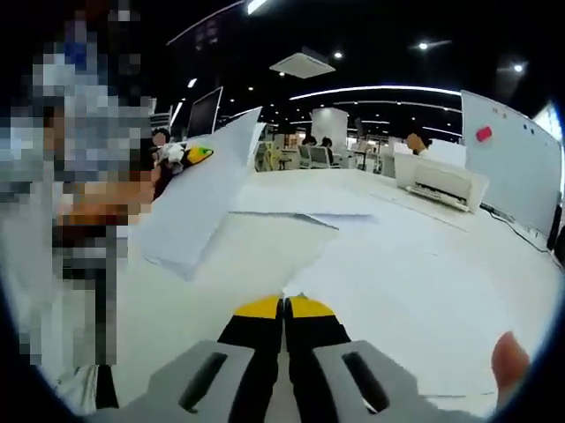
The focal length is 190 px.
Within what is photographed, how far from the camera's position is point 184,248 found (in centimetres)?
19.0

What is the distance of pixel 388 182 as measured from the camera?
0.75m

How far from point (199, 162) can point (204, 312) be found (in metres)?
0.28

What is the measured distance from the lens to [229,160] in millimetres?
281

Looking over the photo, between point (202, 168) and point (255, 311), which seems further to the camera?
point (202, 168)

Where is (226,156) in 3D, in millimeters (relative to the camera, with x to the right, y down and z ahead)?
(-95, -96, 290)

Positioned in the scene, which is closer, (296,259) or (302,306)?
(302,306)

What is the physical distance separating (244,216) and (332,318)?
0.24 metres

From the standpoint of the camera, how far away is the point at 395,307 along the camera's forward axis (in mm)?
120

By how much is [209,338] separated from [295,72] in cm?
408.1

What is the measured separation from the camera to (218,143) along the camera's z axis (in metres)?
0.32

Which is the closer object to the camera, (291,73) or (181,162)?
(181,162)

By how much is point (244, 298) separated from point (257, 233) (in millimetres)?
117

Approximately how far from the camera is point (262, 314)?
3.39 inches

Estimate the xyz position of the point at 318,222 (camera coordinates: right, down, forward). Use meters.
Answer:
(0.055, 0.014, 0.286)

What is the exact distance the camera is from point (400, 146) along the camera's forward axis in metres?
2.46

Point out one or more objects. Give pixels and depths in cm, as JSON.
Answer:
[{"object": "worktop", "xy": [229, 264], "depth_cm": 17.5}, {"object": "printer", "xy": [440, 183], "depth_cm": 52.2}, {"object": "sheet", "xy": [397, 273], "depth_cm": 16.4}]

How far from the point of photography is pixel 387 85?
110.54 inches
